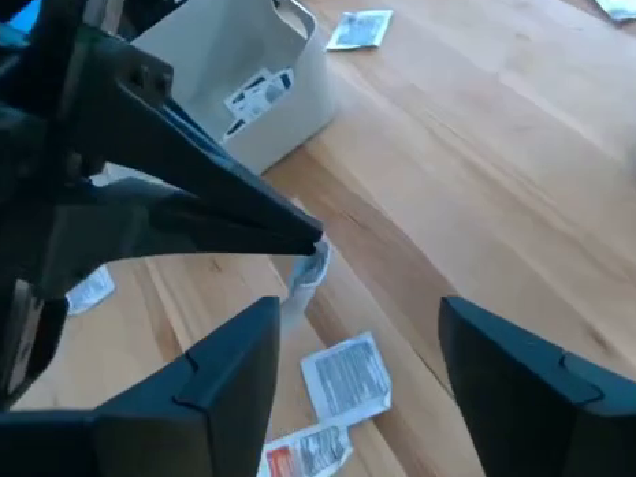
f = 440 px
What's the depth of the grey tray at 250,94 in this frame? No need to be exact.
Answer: approx. 402 millimetres
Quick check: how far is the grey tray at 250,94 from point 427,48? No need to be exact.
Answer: approx. 159 millimetres
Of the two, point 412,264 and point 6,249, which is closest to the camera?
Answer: point 6,249
